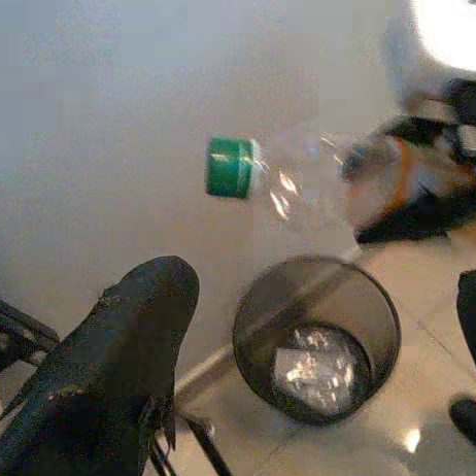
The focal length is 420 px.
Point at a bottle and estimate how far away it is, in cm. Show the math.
Pixel: (321, 180)
Endpoints: (208, 177), (400, 177)
Span in the image = 400 - 208 = 192 px
True span ~ 9.0 cm
Distance from the camera = focal length * true span / span in the image = 420 * 9.0 / 192 = 19.7 cm
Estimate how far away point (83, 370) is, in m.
0.060
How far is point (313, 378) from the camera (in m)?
0.803
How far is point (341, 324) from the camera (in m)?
0.840
